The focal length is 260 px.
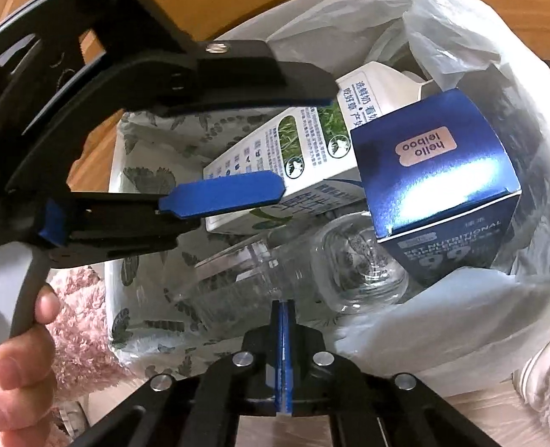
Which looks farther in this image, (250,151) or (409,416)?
(250,151)

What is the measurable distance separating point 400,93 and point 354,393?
0.619ft

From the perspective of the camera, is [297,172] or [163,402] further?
[297,172]

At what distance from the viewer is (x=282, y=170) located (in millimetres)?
221

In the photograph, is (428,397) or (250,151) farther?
(250,151)

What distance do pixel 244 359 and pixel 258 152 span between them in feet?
0.641

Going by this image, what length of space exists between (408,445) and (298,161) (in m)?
0.201

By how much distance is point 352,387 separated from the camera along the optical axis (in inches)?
2.46

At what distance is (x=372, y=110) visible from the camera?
0.174 m

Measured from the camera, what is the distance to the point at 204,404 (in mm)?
56

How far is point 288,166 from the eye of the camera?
218mm

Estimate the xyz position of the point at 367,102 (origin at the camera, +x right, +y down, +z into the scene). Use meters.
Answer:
(0.069, -0.093, 0.176)

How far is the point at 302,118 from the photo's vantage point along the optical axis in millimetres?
214

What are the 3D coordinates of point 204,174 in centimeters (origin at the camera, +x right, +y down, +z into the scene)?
(-7.9, -5.5, 28.4)

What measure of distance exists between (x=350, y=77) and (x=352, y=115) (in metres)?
0.037

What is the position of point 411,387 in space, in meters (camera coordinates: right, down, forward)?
(0.040, 0.047, 0.058)

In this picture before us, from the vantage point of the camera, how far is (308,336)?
0.311ft

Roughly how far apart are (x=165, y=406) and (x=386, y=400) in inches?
2.52

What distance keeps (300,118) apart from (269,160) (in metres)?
0.047

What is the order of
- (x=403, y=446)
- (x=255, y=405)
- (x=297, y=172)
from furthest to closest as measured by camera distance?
(x=297, y=172)
(x=255, y=405)
(x=403, y=446)

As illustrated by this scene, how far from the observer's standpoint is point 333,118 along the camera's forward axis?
19.4cm

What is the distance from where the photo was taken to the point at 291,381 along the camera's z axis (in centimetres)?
7.2

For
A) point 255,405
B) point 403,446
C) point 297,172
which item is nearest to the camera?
point 403,446
